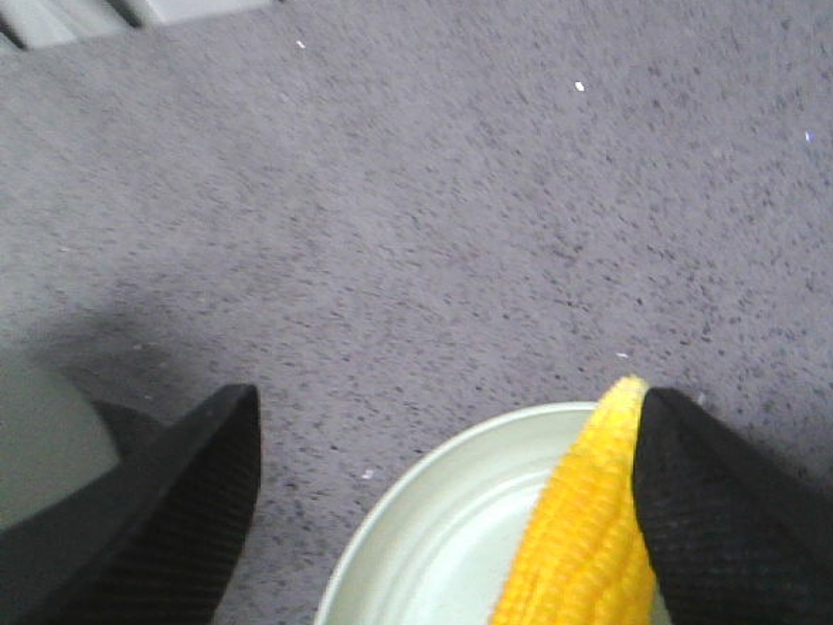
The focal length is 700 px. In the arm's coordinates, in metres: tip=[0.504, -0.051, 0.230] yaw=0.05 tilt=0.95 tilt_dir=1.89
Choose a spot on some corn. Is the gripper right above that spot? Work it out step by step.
Corn: pixel (581, 569)
Where the gripper would land: (580, 554)
Gap right in the picture ≈ 0.000 m
Gap up in the picture ≈ -0.004 m
Picture right, in the arm's axes = (cos(yaw), sin(yaw)) = (cos(0.05), sin(0.05)) = (0.999, 0.050)
Picture up, in the arm's axes = (-sin(yaw), cos(yaw)) = (-0.050, 0.999)
Move = gap right * picture right + gap up * picture up = 0.000 * (0.999, 0.050) + (-0.004) * (-0.050, 0.999) = (0.000, -0.004) m
Goal = tip + move = (0.504, -0.051) + (0.000, -0.004) = (0.504, -0.055) m
Distance to move = sqrt(0.000^2 + (-0.004)^2) = 0.004 m
Lined up (within 0.02 m)? 0.004 < 0.02, so yes
